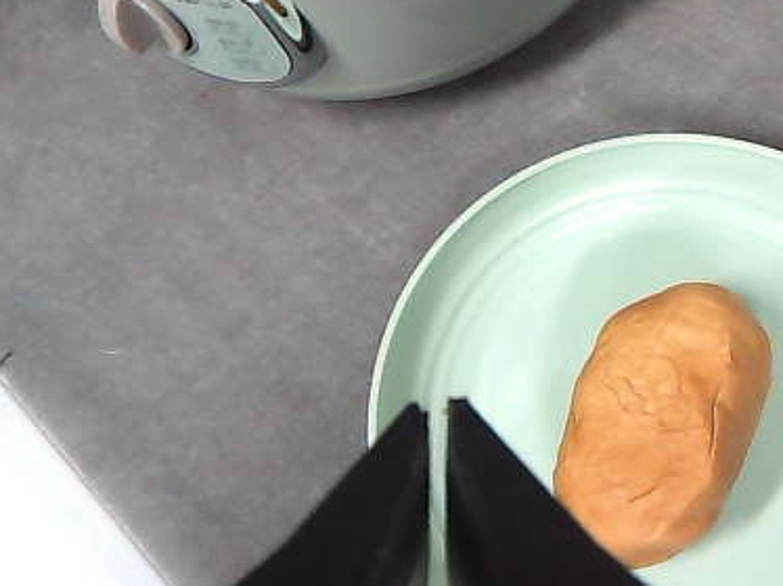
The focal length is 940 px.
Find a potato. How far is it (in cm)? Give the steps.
Location: (675, 377)
Endpoints: (573, 392), (746, 450)
Size in the image = √((746 - 573)² + (450 - 392)²) = 182 px
Physical size ≈ 5.3 cm
Distance = focal length × physical size / size in the image = 940 × 5.3 / 182 = 27.4 cm
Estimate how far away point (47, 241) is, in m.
0.420
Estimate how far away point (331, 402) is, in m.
0.362
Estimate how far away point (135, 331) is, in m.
0.394
